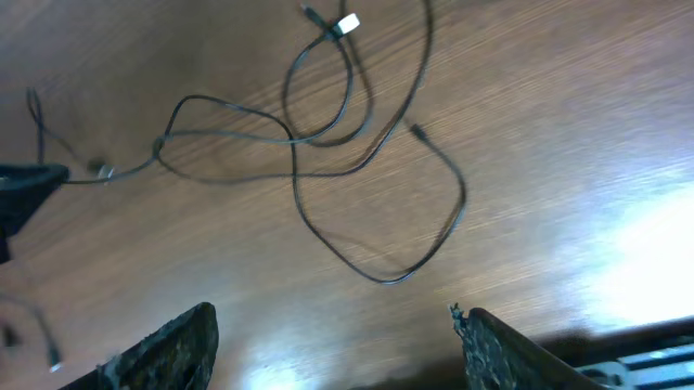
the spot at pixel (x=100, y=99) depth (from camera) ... 45 cm
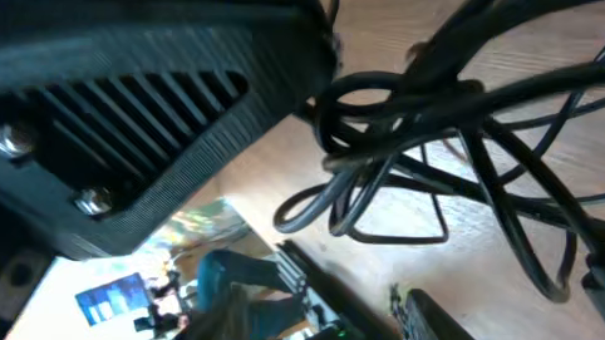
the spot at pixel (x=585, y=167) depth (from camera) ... 20 cm
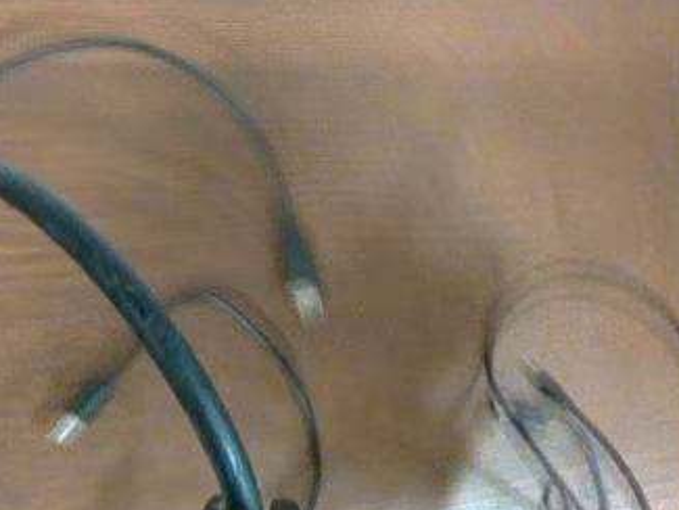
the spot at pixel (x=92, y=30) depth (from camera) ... 31 cm
